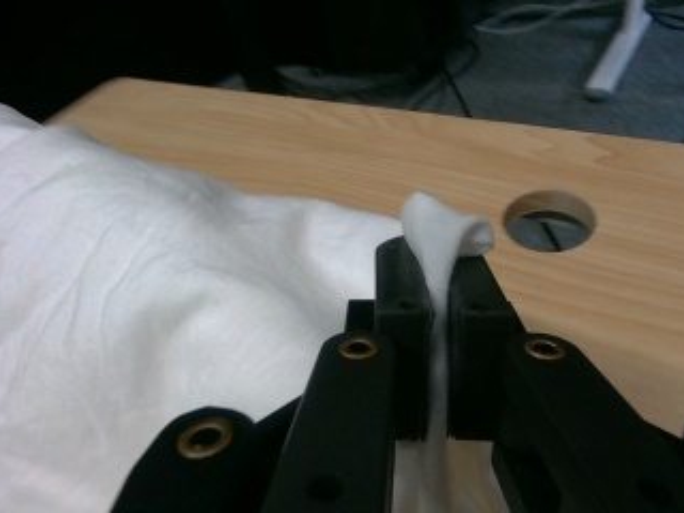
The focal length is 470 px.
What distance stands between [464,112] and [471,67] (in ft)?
0.997

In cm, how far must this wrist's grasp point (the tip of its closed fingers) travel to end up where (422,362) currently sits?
3.3

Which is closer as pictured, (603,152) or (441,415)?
(441,415)

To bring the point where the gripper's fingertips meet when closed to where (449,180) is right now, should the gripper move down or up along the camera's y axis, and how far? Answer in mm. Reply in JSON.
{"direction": "up", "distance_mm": 56}

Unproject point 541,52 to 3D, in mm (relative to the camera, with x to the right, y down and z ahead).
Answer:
(701, -716, 1571)

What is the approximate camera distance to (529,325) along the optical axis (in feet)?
0.699

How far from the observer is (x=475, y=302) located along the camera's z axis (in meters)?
0.080

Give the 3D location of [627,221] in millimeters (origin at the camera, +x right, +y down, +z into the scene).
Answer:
(153, -19, 238)

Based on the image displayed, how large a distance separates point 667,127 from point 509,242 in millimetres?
1225

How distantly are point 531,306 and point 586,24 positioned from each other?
1.838 meters

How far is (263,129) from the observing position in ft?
1.341

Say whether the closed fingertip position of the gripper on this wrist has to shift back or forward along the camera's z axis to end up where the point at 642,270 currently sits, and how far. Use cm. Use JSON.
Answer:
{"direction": "forward", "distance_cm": 10.4}

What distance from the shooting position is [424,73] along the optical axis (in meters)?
1.660

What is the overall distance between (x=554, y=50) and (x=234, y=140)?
1554mm

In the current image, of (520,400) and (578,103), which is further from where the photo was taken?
(578,103)

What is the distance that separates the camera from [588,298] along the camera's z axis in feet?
0.701

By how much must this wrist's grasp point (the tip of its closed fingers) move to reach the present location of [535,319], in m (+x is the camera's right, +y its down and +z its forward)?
(0.075, 0.024, 0.103)

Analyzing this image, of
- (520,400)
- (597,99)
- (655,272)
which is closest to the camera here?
(520,400)

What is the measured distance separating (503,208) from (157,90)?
434 mm

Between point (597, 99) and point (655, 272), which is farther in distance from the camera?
point (597, 99)

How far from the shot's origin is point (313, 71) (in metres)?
1.559

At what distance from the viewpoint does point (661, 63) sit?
1.342m

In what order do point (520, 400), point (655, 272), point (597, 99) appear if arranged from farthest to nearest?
point (597, 99) → point (655, 272) → point (520, 400)

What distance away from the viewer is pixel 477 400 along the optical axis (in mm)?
79

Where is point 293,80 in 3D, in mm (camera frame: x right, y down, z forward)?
(-158, -590, 1568)

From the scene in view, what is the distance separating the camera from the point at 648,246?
22.3 centimetres

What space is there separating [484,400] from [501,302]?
0.68 inches
